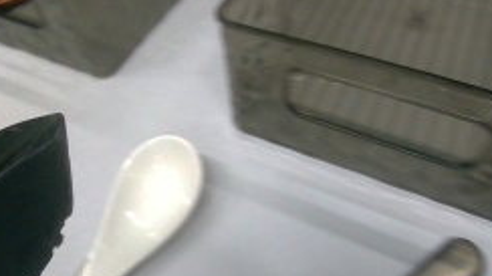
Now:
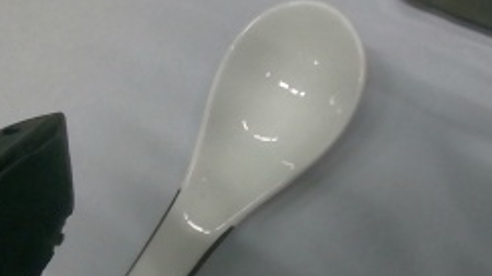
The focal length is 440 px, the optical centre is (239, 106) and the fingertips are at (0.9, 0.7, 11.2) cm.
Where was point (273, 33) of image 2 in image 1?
[146, 157]
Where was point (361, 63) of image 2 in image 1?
[196, 170]
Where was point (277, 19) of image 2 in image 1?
[149, 148]
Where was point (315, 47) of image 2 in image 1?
[171, 163]
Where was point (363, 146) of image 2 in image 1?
[205, 222]
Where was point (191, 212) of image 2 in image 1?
[89, 274]
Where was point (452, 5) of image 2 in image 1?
[263, 131]
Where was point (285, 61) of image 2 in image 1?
[153, 174]
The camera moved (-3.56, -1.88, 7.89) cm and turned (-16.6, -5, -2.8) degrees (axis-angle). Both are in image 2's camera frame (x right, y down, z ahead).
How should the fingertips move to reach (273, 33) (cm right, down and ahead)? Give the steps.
Match in image 1: (146, 157)
Lens distortion: small
Corrected for the turn = (146, 157) rotated by (16.6, 5, 2.8) degrees = (186, 25)
Disparity in x = 186 - 273 = -87 px
Pixels from centre = 186 - 239 = -53 px
Depth = (focal length × move right - pixels from centre × move ahead) / disparity = (440 × (-3.56) - (-53) × 7.89) / (-87) = (-1566.4 - (-418.17)) / (-87) = -1148.23 / (-87) = 13.2 cm
Right of the camera = (x - centre x) × depth / focal length = (273 - 239) × 13.2 / 440 = 1.0 cm
Down from the camera = (y - centre y) × depth / focal length = (33 - 106) × 13.2 / 440 = -2.2 cm
Offset = (right, down, depth) - fingertips = (1.0, -2.2, 13.2) - (0.9, 0.7, 11.2) = (0.1, -2.9, 2.0) cm
Between the fingers? no
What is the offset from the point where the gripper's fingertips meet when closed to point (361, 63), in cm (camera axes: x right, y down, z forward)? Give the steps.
Match in image 1: (196, 170)
Lens distortion: small
Corrected for the turn = (196, 170) rotated by (16.6, 5, 2.8) degrees = (235, 40)
Disparity in x = 235 - 361 = -126 px
Pixels from centre = 235 - 239 = -4 px
Depth = (focal length × move right - pixels from centre × move ahead) / disparity = (440 × (-3.56) - (-4) × 7.89) / (-126) = (-1566.4 - (-31.56)) / (-126) = -1534.84 / (-126) = 12.2 cm
Right of the camera = (x - centre x) × depth / focal length = (361 - 239) × 12.2 / 440 = 3.4 cm
Down from the camera = (y - centre y) × depth / focal length = (63 - 106) × 12.2 / 440 = -1.2 cm
Offset = (right, down, depth) - fingertips = (3.4, -1.2, 12.2) - (0.9, 0.7, 11.2) = (2.5, -1.9, 1.0) cm
Between the fingers? maybe
